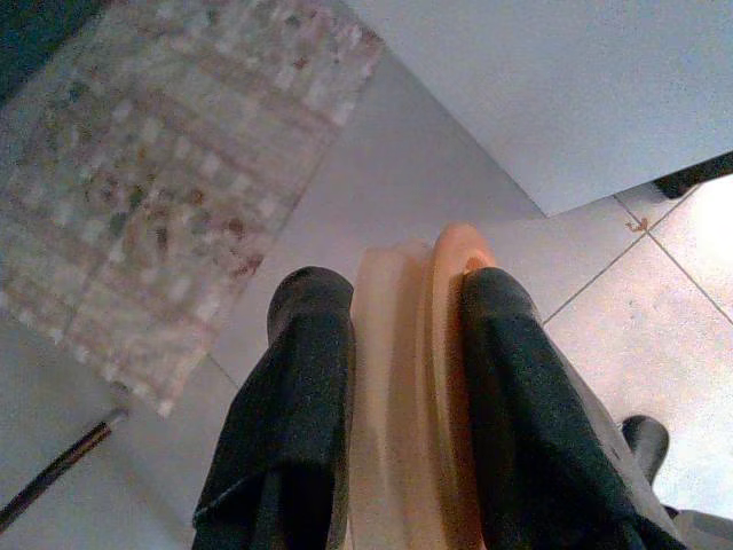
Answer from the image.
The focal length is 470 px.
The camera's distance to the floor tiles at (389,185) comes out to 670 millimetres.
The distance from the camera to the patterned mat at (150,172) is 697 millimetres.
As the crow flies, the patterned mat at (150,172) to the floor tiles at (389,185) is 360 millimetres.
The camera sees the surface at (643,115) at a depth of 333 millimetres.
